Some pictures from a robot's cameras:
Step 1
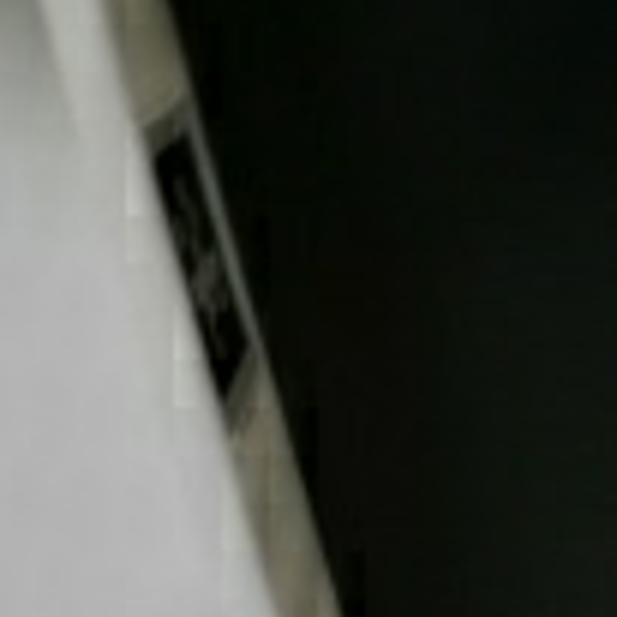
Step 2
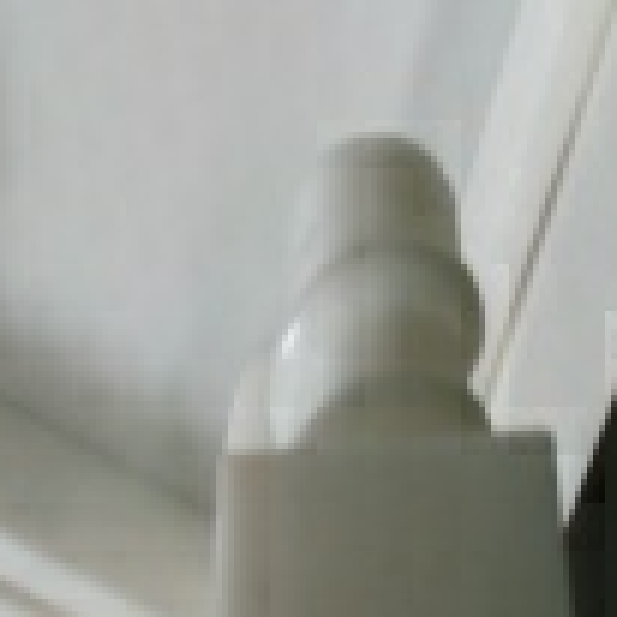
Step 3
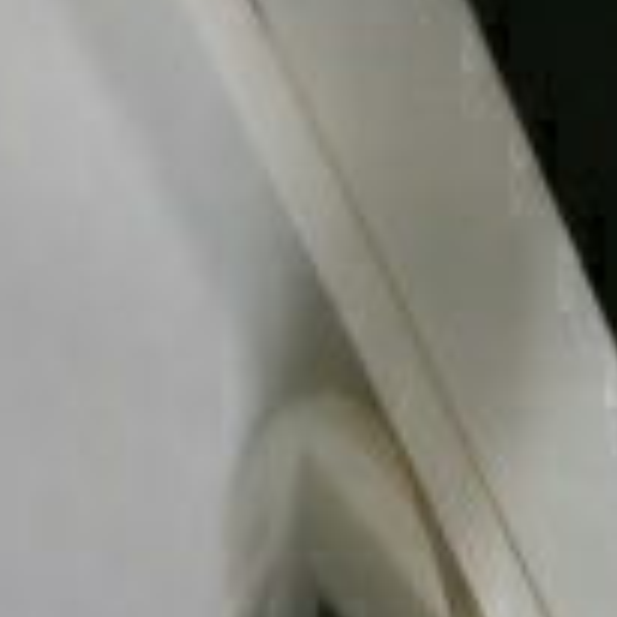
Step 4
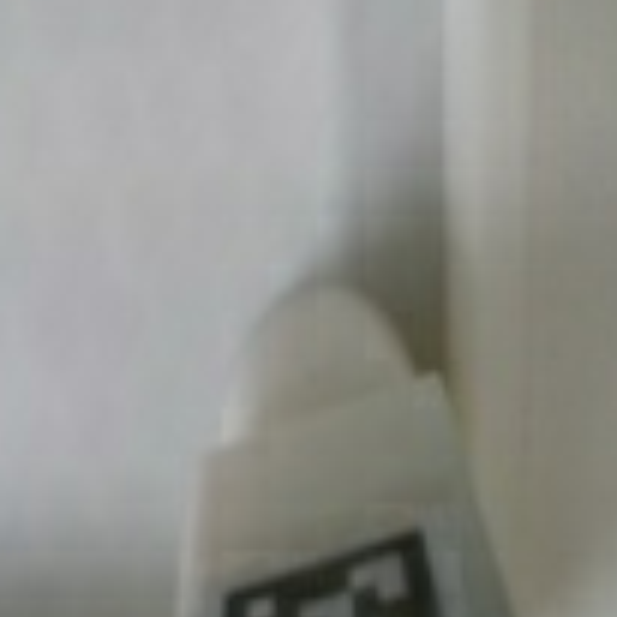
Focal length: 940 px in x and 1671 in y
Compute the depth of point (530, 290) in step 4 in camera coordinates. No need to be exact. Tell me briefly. Depth: 117 mm.
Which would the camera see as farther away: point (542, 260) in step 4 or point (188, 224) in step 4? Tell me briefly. Point (188, 224) in step 4 lies farther out.
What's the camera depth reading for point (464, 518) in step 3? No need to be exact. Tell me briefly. Around 131 mm.
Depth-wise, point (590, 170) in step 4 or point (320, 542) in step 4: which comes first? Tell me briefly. Looks like point (320, 542) in step 4.
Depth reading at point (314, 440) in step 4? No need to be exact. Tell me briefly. 111 mm.
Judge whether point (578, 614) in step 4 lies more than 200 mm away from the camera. no
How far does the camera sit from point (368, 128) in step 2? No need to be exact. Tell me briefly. I'd say 192 mm.
